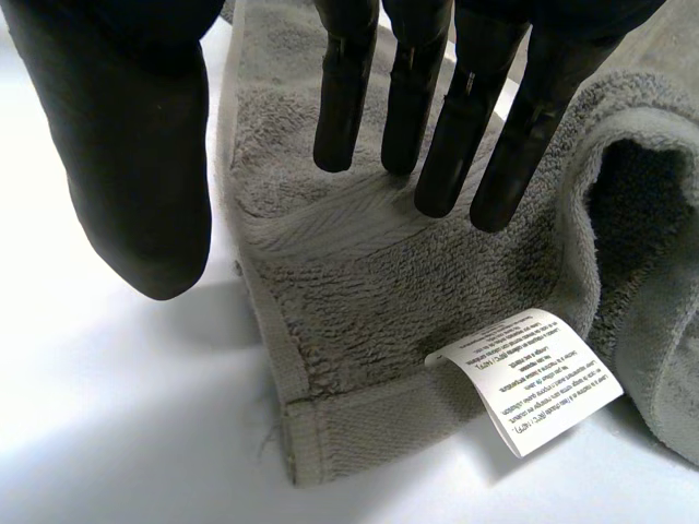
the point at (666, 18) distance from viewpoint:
0.592m
